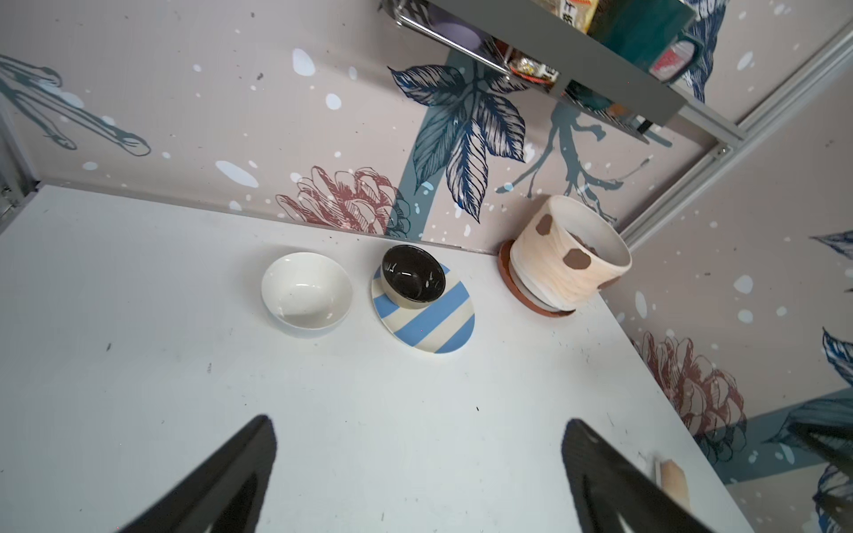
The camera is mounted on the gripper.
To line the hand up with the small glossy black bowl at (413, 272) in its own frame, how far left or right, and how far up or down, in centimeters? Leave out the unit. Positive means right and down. (-1.4, +17.2)
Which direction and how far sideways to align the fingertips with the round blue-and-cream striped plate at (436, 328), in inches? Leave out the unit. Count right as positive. +1.1
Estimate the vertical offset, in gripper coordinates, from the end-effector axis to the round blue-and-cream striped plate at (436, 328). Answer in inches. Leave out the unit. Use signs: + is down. +9.7
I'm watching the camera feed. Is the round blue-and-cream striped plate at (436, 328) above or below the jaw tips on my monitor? above
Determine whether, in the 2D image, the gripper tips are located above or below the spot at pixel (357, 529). above
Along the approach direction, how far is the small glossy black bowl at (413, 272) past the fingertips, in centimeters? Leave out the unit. 40.6
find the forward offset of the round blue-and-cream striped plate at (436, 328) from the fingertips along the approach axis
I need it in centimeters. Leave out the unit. 35.3
